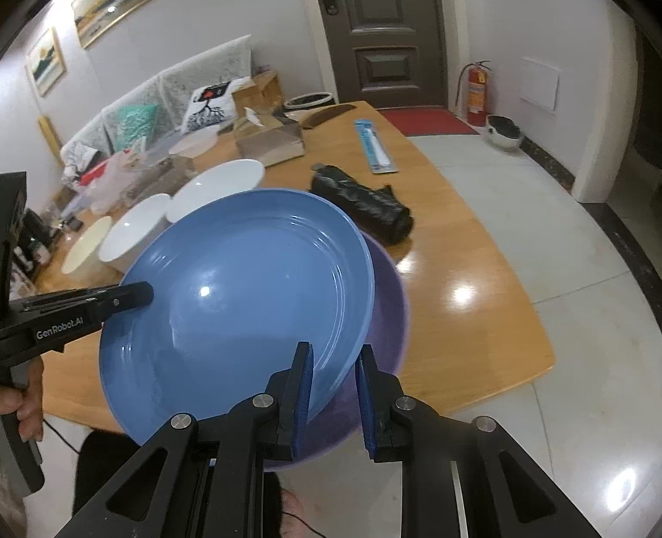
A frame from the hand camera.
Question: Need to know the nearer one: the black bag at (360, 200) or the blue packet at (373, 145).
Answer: The black bag

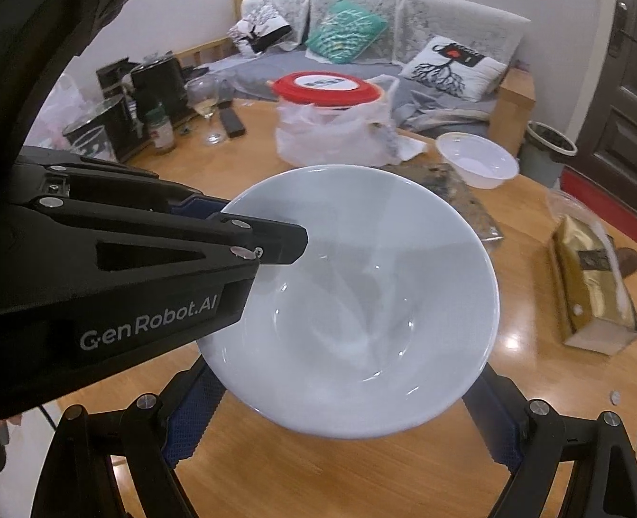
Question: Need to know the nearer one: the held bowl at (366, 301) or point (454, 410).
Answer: The held bowl at (366, 301)

